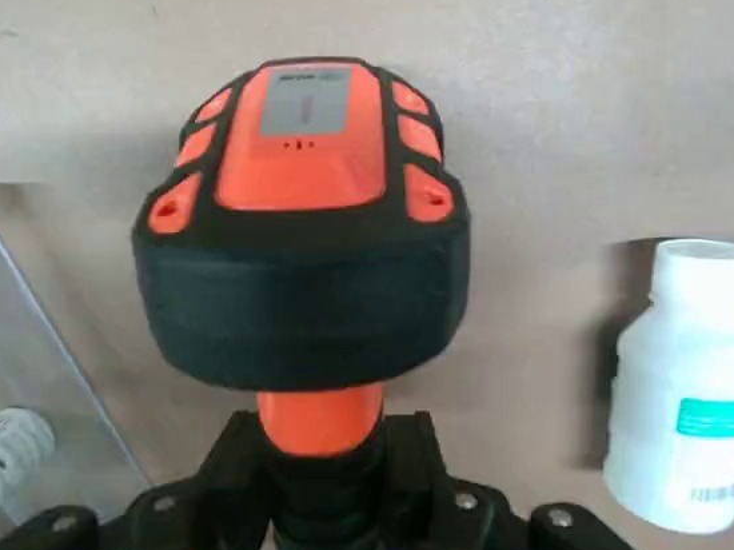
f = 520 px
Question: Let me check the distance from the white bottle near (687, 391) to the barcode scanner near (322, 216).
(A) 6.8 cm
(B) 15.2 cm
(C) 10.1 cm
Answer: B

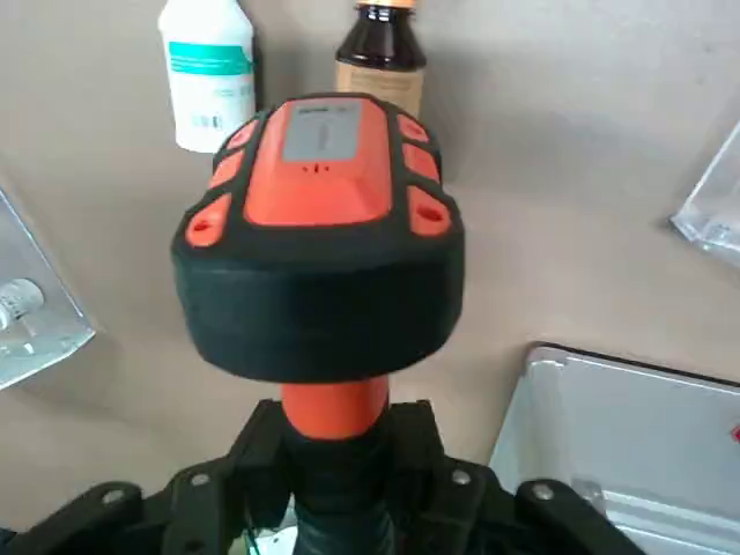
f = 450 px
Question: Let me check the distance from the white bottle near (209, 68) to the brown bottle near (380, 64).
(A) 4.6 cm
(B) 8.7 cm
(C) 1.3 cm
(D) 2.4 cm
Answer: B

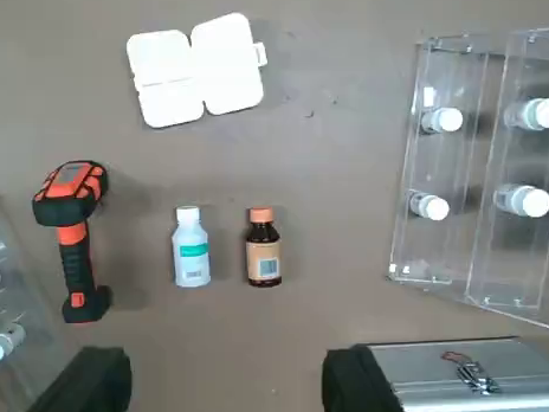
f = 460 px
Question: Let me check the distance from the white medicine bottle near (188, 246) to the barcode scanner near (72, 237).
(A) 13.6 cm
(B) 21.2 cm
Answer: A

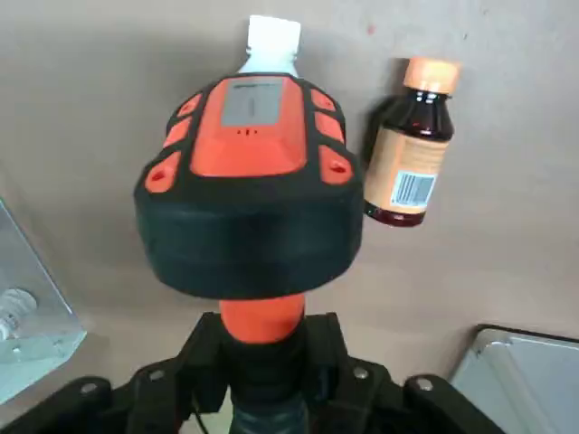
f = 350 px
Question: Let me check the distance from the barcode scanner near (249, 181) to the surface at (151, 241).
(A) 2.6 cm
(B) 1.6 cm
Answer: A

